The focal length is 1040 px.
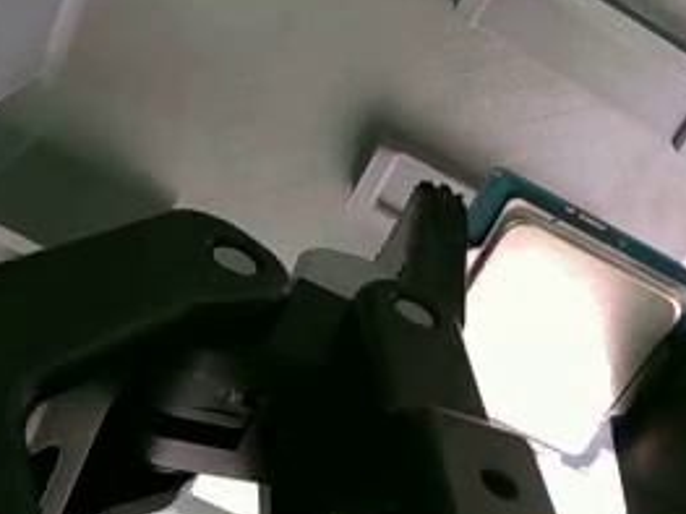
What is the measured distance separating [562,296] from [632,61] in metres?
0.084

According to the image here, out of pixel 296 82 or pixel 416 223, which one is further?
pixel 296 82

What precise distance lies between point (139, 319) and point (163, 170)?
147 millimetres

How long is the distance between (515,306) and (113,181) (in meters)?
0.128

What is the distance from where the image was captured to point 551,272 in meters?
0.143

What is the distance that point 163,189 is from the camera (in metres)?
0.245

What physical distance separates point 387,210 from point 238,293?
0.401ft

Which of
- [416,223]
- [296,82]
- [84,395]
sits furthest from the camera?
[296,82]

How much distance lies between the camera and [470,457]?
0.293 feet

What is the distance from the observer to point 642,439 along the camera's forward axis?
14.5cm

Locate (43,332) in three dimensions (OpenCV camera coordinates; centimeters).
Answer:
(-2.5, 0.7, 9.3)

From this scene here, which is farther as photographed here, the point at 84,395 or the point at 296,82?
the point at 296,82

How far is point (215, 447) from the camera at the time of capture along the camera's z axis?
115 mm

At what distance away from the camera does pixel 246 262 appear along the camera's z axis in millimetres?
116

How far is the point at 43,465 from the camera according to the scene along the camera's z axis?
9.8 centimetres

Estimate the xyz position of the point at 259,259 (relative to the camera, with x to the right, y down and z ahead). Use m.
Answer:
(-0.009, 0.001, 0.117)

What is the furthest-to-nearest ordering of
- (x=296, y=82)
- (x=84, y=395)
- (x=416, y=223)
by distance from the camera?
(x=296, y=82), (x=416, y=223), (x=84, y=395)

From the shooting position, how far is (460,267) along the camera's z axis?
0.422 feet

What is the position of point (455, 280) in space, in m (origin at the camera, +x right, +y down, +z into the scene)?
(0.014, 0.003, 0.125)

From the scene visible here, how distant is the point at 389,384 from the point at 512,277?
4.9 cm

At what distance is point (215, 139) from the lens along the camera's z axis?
238 millimetres
